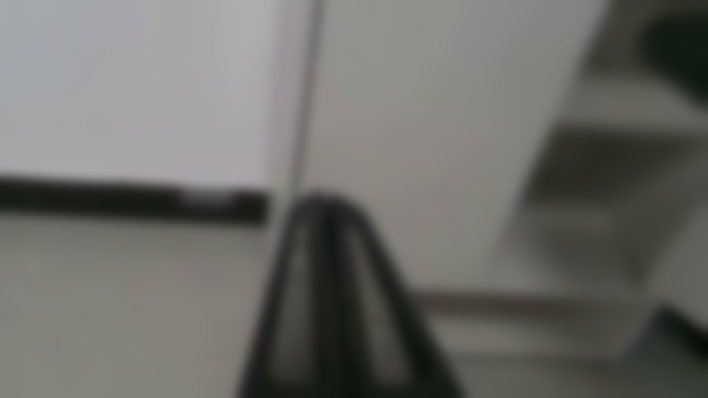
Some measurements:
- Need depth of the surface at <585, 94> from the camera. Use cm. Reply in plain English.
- Roughly 57.5 centimetres from the viewpoint.
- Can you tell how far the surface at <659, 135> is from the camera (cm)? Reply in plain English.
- Approximately 62.4 centimetres.
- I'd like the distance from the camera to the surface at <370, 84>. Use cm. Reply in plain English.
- Close to 42.4 centimetres.
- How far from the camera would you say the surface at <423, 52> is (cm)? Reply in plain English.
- It's 41.7 centimetres away.
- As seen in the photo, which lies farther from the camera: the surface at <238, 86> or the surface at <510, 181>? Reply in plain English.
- My answer is the surface at <238, 86>.
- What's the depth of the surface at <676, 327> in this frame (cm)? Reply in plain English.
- Close to 76.9 centimetres.
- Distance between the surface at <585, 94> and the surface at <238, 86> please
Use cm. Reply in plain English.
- Somewhere around 35.8 centimetres.
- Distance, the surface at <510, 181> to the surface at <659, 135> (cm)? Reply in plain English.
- Around 21.9 centimetres.
